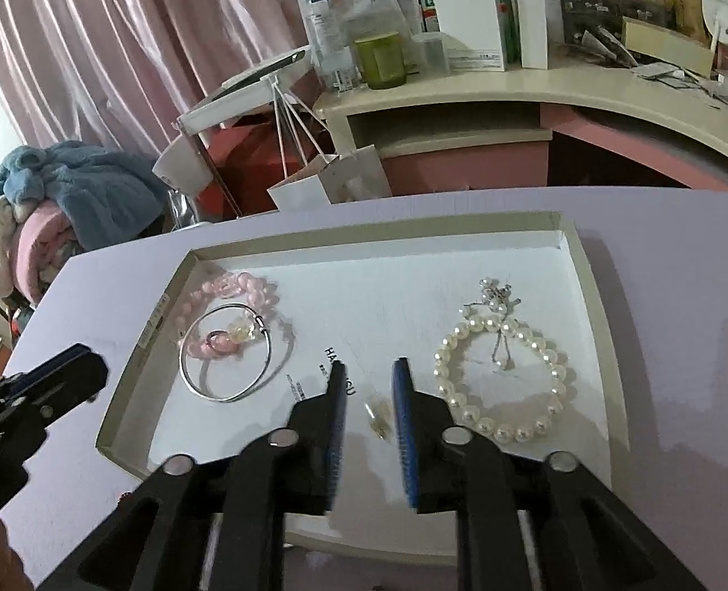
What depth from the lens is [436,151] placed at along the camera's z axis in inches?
22.13

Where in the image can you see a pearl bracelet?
(506, 374)

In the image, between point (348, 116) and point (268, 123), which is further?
point (268, 123)

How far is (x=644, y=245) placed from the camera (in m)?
0.184

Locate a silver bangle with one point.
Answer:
(227,363)

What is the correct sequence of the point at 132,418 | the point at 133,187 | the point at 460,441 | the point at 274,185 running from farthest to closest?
the point at 133,187, the point at 274,185, the point at 132,418, the point at 460,441

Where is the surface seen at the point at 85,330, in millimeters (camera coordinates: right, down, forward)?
(-325, 45, 310)

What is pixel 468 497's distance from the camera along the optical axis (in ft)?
0.188

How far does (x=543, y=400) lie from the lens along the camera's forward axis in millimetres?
149

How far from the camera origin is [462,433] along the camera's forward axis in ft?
0.259

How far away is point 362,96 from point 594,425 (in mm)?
565

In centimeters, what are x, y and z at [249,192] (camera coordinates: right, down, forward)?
(-22.8, -20.3, 64.3)

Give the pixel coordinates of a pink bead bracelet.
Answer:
(235, 284)

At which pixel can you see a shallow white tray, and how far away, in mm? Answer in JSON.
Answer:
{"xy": [586, 280], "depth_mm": 165}

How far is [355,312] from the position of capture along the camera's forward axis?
218 mm

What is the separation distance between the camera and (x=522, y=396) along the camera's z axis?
155mm

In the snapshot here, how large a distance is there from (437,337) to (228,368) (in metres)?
0.138

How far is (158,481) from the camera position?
0.056 m

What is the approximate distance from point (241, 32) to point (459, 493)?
102.3cm

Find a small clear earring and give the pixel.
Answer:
(378,416)

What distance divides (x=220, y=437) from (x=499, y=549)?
18.5 cm

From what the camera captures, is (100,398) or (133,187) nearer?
(100,398)

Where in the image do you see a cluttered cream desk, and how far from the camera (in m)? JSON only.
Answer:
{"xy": [568, 87], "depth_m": 0.407}
